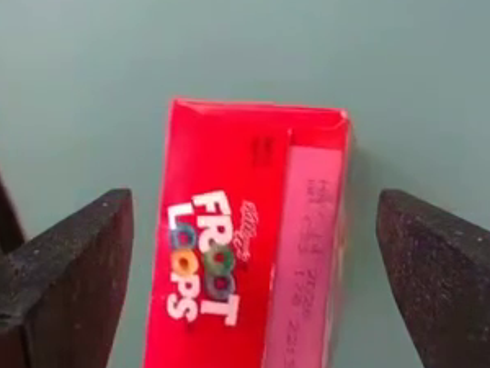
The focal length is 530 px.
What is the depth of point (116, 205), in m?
0.096
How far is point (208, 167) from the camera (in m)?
0.123
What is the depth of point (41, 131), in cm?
26.8
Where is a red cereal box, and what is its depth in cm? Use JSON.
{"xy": [249, 219], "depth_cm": 11.9}
